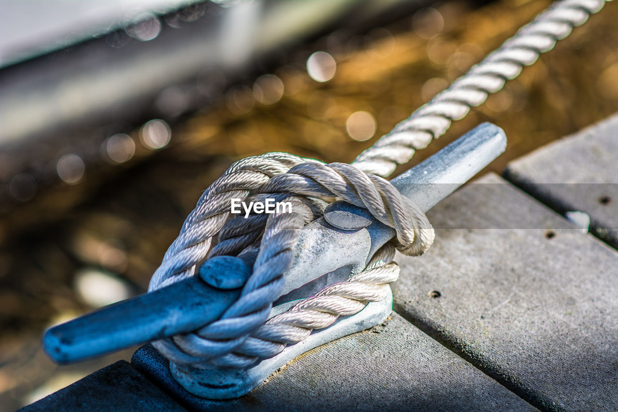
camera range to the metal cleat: 36.1 centimetres
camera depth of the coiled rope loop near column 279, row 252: 34.5 centimetres
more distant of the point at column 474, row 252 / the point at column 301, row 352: The point at column 474, row 252
